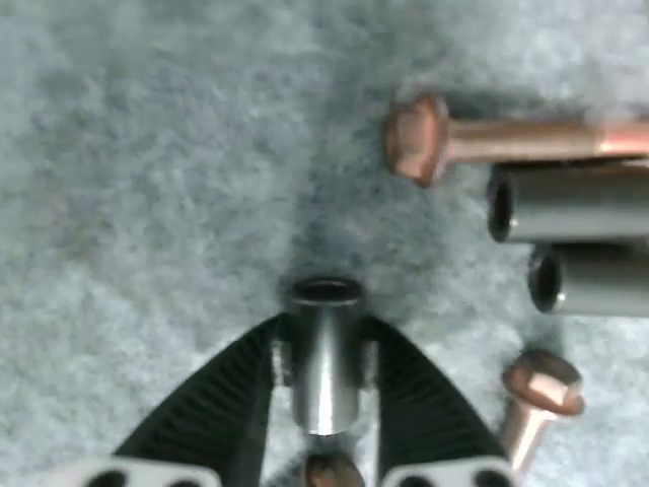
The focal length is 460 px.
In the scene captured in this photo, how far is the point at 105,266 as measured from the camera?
127mm

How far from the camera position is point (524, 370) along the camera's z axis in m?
0.13

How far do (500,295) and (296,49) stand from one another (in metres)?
0.09

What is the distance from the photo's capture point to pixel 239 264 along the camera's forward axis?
0.13m

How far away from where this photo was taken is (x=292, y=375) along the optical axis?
115 millimetres

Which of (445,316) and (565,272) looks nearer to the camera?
(565,272)

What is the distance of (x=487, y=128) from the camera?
107 millimetres

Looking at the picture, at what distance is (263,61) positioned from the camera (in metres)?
0.11

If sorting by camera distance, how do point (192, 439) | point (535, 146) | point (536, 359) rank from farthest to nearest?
1. point (536, 359)
2. point (535, 146)
3. point (192, 439)

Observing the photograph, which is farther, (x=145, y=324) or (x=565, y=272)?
(x=145, y=324)

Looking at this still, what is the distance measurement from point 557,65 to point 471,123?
0.087ft

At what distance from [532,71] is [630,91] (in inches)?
0.97

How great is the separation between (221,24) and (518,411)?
129 mm

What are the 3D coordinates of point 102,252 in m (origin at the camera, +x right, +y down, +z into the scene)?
(-0.064, 0.002, 0.126)

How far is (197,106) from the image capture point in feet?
0.38

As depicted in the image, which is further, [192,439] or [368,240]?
[368,240]

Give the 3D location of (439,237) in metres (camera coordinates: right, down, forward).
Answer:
(0.028, -0.002, 0.125)

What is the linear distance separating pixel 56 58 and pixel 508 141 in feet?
0.36

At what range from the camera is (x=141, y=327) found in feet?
0.44

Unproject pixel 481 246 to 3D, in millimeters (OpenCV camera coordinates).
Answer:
(39, 1, 125)

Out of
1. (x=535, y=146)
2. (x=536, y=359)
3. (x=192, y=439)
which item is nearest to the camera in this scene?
(x=192, y=439)

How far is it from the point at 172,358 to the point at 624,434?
13.8 cm

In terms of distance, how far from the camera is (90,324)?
0.435ft
